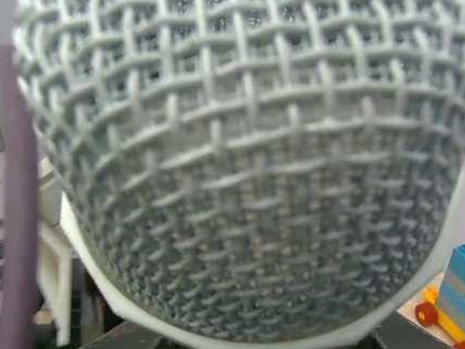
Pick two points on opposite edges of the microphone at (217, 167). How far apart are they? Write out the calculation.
Real size ≈ 5.7 cm
Edges: (54, 167), (461, 167)
Size in pixels = 461 - 54 = 407 px
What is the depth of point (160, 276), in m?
0.07
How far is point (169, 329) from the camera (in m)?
0.07
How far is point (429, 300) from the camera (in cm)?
55.8
